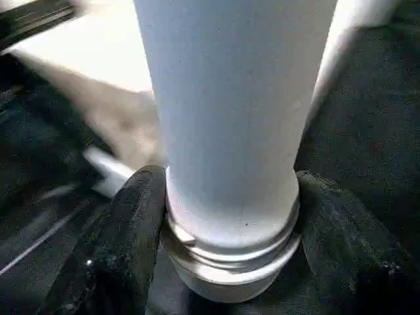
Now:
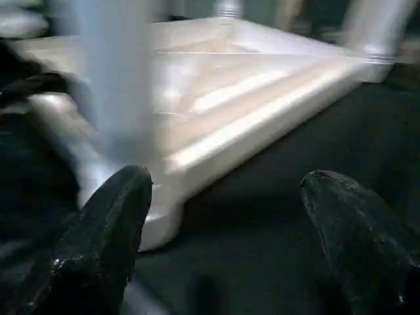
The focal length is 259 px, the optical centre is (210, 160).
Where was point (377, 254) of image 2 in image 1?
on the gripper
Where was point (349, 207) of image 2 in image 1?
on the gripper
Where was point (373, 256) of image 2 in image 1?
on the gripper
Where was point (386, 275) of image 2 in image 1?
on the gripper
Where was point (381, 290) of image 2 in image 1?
on the gripper
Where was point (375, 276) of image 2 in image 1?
on the gripper
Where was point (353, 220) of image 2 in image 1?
on the gripper
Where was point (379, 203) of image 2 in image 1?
on the gripper
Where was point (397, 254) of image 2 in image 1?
on the gripper
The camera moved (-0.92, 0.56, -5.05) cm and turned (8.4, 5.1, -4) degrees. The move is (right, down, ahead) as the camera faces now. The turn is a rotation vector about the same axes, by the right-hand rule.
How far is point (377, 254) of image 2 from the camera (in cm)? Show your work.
Same point in image 1: it moves with the camera, so can't triangulate
Estimated depth ≈ 6.3 cm
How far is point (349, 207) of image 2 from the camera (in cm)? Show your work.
Same point in image 1: it moves with the camera, so can't triangulate
Estimated depth ≈ 7.4 cm
